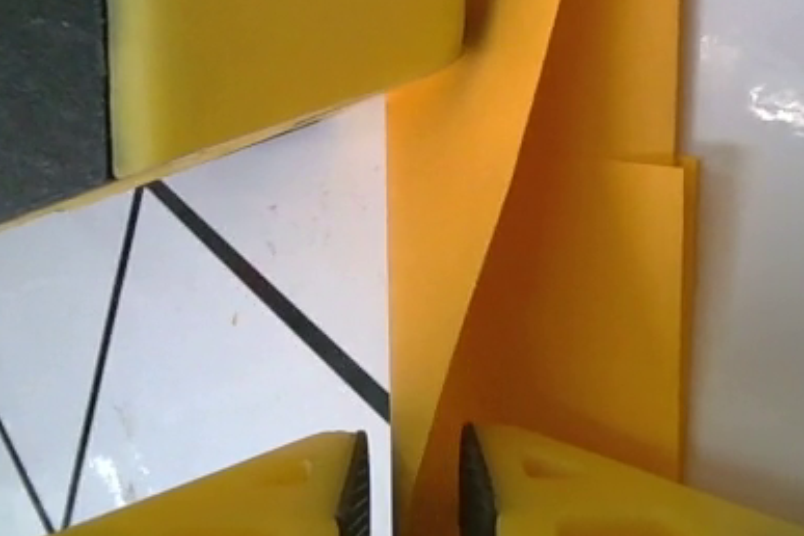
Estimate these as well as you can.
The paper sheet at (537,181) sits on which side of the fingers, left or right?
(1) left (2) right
2
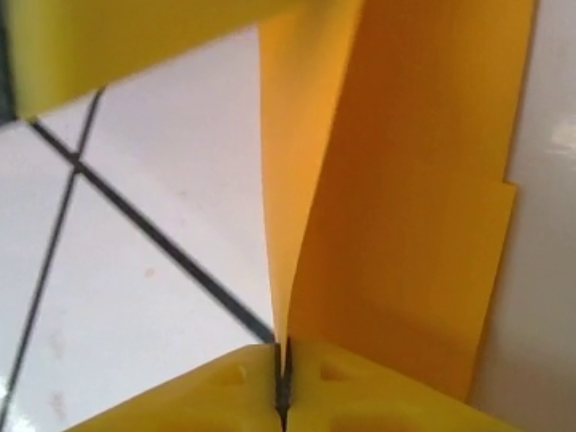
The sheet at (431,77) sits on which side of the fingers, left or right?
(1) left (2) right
2
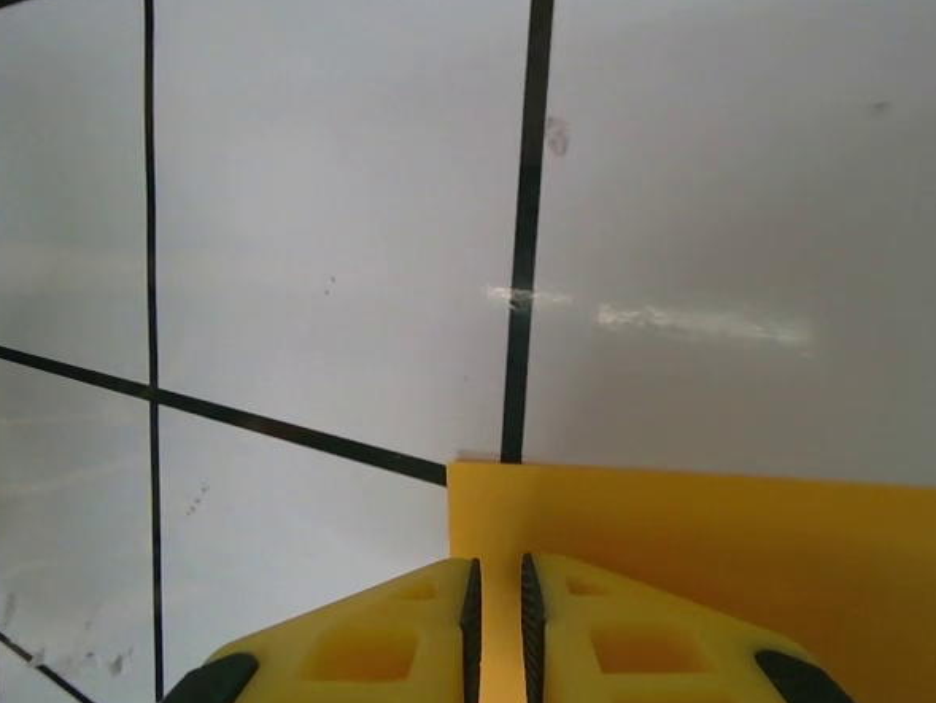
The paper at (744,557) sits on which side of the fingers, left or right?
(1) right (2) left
1
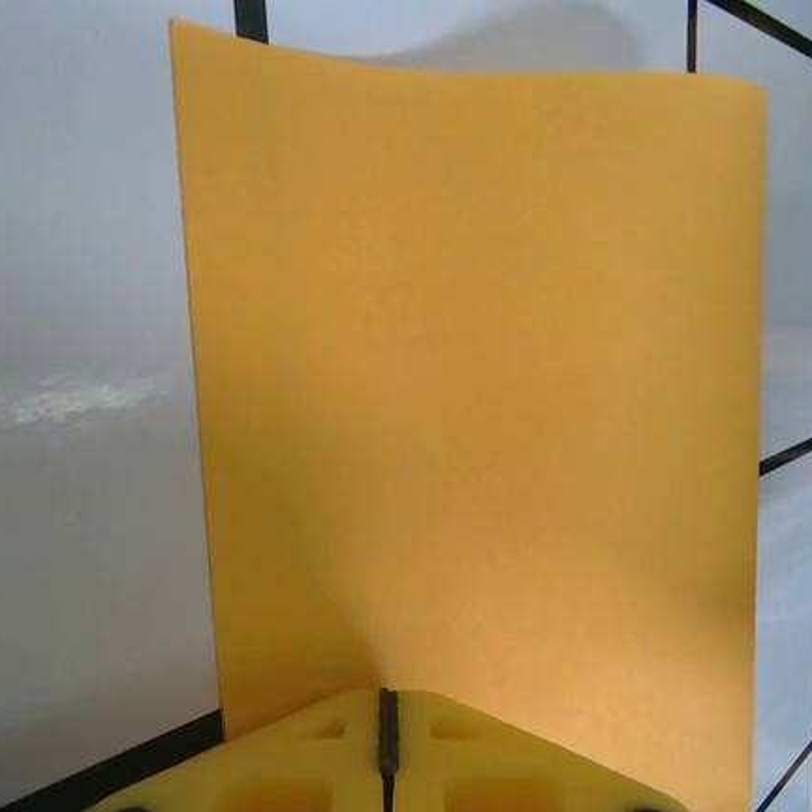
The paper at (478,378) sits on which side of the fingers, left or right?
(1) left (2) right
2
